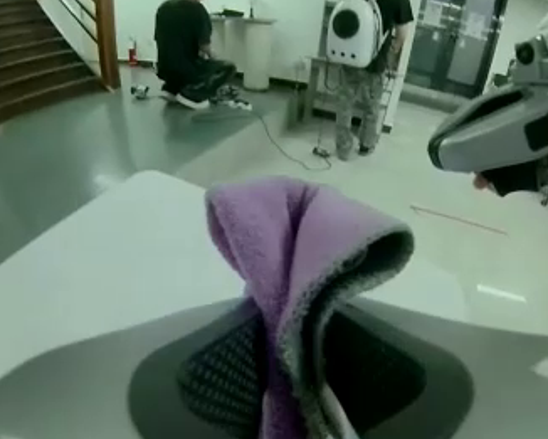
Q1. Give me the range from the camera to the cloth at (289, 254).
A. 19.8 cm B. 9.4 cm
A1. B

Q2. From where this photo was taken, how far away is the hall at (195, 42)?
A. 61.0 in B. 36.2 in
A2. A

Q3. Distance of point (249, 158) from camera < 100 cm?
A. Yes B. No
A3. B

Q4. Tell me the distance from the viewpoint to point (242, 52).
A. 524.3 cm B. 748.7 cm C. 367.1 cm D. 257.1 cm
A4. D

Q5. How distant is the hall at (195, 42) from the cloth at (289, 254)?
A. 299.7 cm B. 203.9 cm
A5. B

